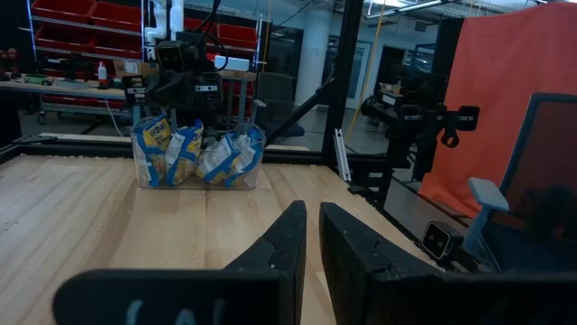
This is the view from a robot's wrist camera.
Operator: Work out how far the point at (406,187) is from the camera's viewpoint. Give it in centimeters.
Robot: 355
Operator: Need depth of the point at (510,69) from the camera. Give it in centimeters.
Robot: 212
Operator: Estimate depth: the point at (150,81). Give it in centimeters.
Robot: 52
Operator: Depth to the point at (137,37), please. Give it in centimeters.
Robot: 358
Operator: Depth of the point at (174,63) from the viewer? Give it in centimeters.
Robot: 54
Operator: For the point at (306,169) and the point at (116,84), which is farther from the camera?
Robot: point at (116,84)
